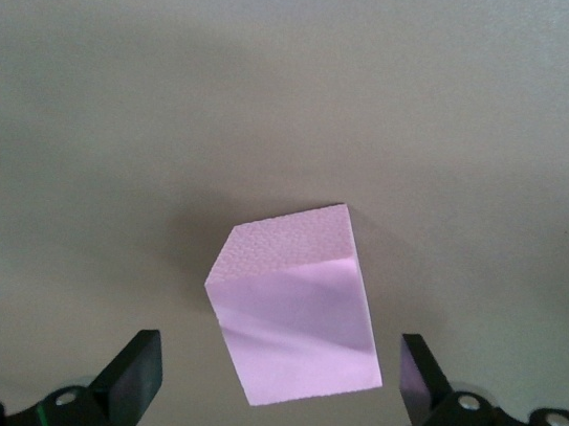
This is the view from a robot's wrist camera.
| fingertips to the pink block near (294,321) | 20 mm |
